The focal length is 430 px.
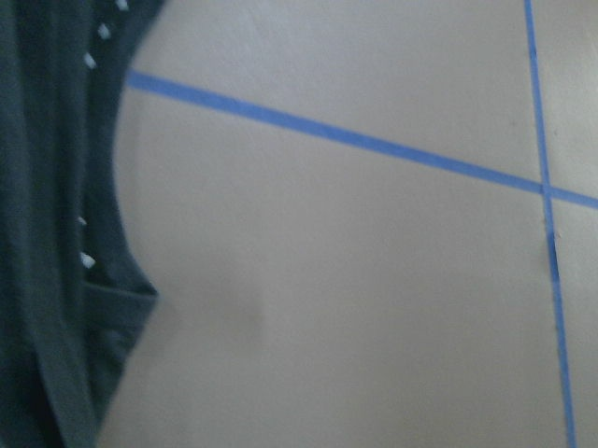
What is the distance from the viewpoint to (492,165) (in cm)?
33.9

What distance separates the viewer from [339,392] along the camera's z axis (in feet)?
0.793

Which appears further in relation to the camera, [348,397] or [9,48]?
[348,397]

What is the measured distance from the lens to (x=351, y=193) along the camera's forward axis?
0.894 feet

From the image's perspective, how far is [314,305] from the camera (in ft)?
0.805

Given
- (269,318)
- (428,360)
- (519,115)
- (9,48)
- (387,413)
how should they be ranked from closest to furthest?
(9,48) < (269,318) < (387,413) < (428,360) < (519,115)

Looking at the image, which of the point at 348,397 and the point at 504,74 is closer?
the point at 348,397

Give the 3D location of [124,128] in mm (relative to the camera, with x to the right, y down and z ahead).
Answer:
(-88, -47, 217)

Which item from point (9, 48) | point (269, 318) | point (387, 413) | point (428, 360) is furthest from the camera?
point (428, 360)

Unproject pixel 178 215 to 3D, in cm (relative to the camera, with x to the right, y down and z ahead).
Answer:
(-6.2, -0.4, 22.1)

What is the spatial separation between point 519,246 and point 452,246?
71mm

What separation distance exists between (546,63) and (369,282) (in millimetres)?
297

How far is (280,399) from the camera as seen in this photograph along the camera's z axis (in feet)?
0.739

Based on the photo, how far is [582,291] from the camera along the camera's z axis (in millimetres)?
359

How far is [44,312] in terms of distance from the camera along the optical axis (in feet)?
0.545

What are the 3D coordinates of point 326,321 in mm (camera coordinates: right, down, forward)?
(15, 57, 247)

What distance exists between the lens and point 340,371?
245 mm

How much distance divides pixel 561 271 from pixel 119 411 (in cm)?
33.6

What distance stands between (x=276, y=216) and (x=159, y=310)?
0.264 feet

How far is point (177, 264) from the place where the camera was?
21.6cm

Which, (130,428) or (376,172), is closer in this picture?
(130,428)

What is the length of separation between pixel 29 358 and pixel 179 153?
11.7 centimetres

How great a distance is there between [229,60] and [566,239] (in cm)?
30.8
